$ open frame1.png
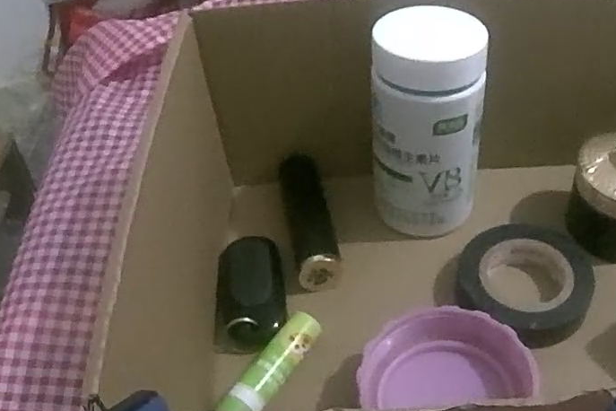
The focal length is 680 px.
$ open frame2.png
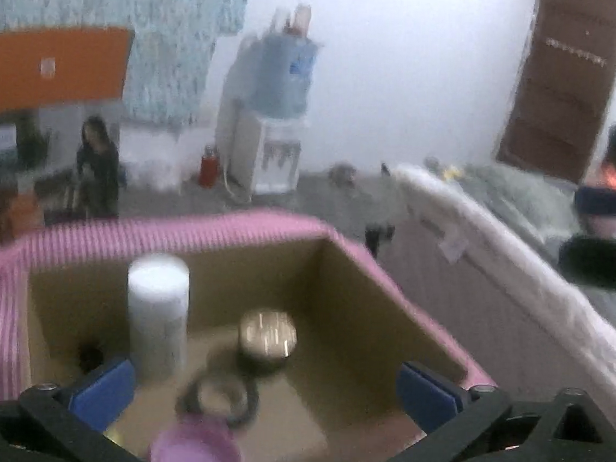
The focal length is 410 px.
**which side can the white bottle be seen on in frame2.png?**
left

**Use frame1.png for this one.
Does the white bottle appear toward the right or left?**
right

